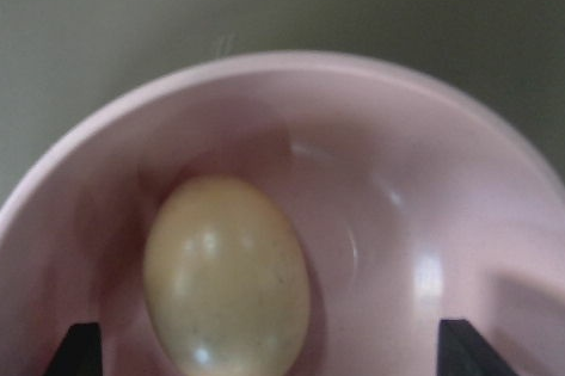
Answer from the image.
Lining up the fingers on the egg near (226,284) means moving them 12 mm to the left and 22 mm up.
